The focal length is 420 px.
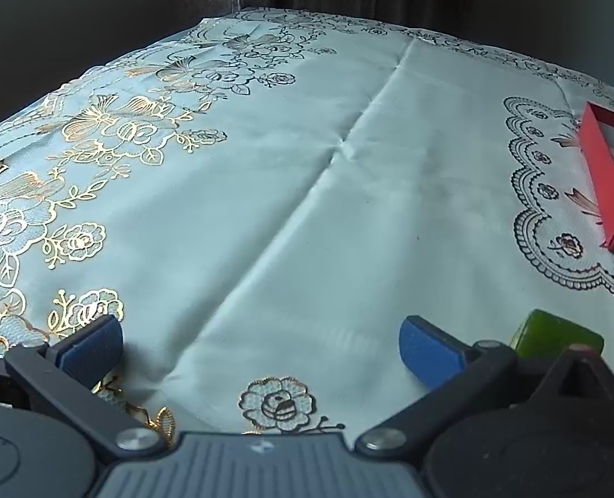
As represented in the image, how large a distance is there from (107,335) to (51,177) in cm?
15.6

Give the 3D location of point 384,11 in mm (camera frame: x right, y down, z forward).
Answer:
(192, -543, 856)

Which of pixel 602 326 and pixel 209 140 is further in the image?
pixel 209 140

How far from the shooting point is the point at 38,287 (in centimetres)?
16.1

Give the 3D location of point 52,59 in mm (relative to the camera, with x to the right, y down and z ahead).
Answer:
(-451, -337, 600)

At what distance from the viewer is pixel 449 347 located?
112 mm

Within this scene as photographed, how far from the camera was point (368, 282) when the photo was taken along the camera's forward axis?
0.183 metres

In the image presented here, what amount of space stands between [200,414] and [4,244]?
0.456 feet

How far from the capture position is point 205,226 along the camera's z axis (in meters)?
0.203

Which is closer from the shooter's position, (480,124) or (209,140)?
(209,140)

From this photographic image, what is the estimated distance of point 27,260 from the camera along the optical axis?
0.170 meters

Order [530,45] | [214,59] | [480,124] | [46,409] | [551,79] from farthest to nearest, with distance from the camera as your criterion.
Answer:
[530,45] > [551,79] > [214,59] > [480,124] > [46,409]

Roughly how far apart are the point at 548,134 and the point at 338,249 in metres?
0.259

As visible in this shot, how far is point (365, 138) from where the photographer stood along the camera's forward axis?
27.9 cm

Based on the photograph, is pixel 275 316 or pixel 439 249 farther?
pixel 439 249

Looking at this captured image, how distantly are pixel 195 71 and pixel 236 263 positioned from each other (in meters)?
0.258

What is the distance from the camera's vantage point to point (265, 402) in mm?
137

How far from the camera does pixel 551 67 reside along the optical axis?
0.497 m

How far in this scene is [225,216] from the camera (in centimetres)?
20.9

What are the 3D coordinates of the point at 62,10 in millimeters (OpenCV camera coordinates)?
(-423, -418, 564)

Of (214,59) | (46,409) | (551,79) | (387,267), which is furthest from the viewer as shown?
(551,79)

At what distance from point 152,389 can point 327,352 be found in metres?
0.065

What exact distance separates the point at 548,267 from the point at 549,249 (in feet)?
0.054
